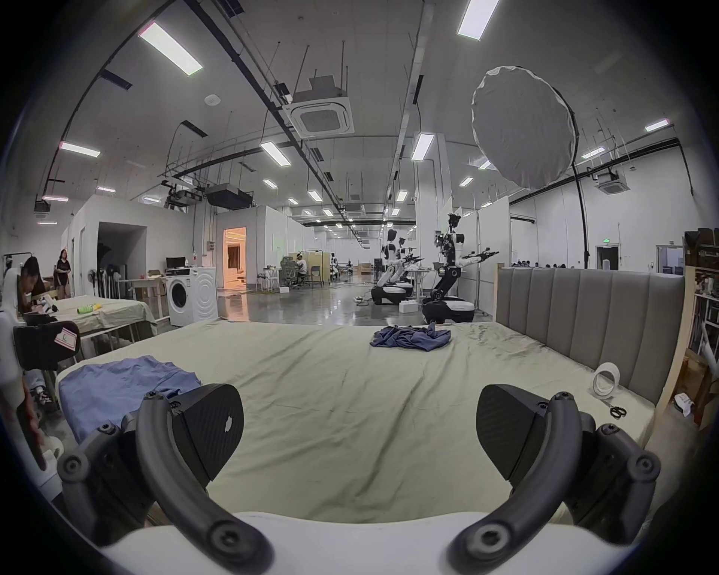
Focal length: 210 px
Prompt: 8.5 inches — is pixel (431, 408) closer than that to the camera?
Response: no

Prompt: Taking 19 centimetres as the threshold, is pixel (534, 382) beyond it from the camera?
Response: yes

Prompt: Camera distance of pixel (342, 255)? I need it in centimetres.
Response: 805.0 centimetres or so.

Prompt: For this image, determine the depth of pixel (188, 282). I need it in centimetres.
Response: That's 227.4 centimetres.

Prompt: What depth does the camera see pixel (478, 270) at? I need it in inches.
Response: Depth: 133.8 inches.

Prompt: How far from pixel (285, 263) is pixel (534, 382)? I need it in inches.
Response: It's about 294.2 inches.

